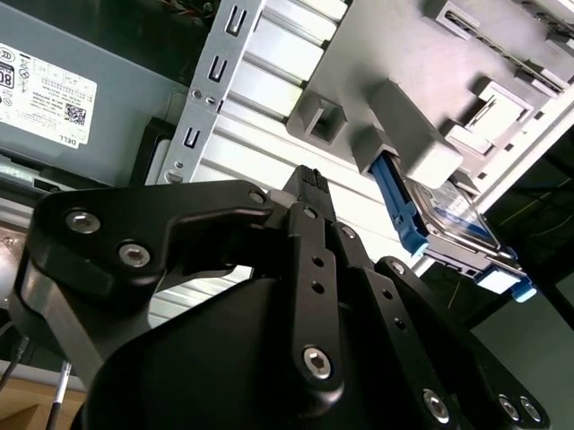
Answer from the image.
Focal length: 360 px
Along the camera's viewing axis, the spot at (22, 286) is 7.6 centimetres out.
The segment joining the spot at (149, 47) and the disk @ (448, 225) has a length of 27.6 centimetres.
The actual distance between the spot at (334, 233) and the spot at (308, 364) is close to 6.7 centimetres.
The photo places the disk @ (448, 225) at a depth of 26.9 centimetres.
